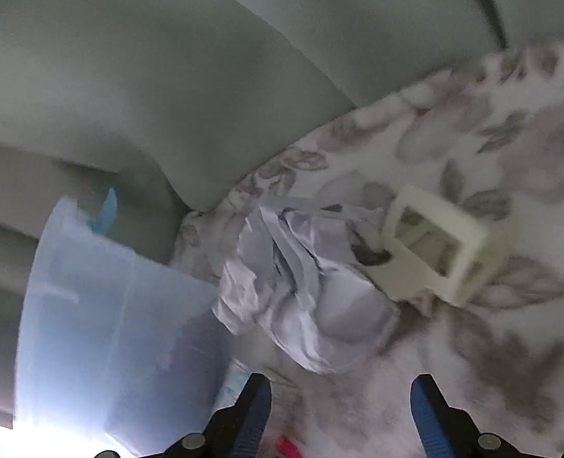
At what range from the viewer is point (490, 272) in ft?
0.35

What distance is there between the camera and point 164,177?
39.0 cm

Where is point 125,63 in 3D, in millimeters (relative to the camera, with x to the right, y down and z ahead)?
(-112, -120, 180)

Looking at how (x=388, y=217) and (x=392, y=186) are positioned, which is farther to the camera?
(x=392, y=186)

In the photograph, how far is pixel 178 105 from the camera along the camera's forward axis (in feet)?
0.74

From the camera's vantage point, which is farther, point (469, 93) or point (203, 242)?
point (203, 242)

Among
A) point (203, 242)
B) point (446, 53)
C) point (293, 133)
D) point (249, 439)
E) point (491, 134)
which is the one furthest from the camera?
point (203, 242)

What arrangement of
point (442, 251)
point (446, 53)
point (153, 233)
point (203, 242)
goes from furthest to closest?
point (153, 233), point (203, 242), point (446, 53), point (442, 251)

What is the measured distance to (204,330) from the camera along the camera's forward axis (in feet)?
0.66

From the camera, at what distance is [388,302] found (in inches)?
4.53

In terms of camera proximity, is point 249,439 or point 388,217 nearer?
point 249,439

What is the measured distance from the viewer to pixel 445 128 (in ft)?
0.51

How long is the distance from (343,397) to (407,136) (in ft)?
0.50

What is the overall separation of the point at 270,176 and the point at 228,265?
0.532 feet

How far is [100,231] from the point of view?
0.20 meters

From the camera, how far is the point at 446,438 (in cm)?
6.2

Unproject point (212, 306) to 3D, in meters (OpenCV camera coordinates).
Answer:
(-0.048, 0.050, 0.207)

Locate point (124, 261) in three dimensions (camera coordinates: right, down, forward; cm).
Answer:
(-9.4, 1.5, 17.0)

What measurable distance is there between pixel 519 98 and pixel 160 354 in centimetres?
25.1

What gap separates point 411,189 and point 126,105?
21.6cm

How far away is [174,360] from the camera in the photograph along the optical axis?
0.18m

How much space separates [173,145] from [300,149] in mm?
116

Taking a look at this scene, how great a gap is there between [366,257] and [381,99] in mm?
126
